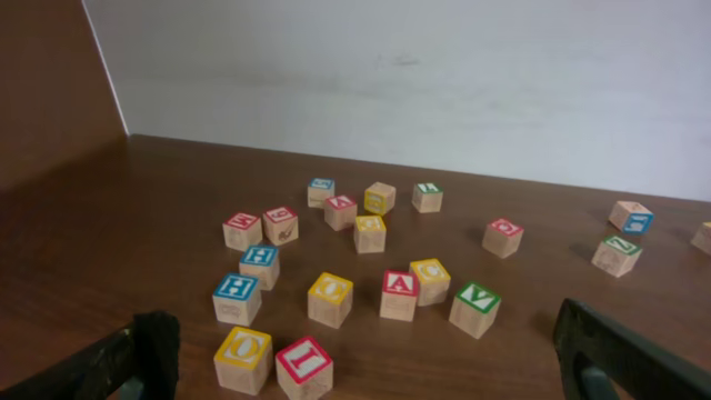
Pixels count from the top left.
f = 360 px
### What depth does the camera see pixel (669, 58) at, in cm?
48.5 centimeters

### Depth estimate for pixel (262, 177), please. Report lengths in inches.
22.2 inches

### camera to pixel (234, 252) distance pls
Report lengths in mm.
395 millimeters

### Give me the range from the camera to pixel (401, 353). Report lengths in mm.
293 millimeters

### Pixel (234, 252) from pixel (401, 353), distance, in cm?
21.0 centimeters

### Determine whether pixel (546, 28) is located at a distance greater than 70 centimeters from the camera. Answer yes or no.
No

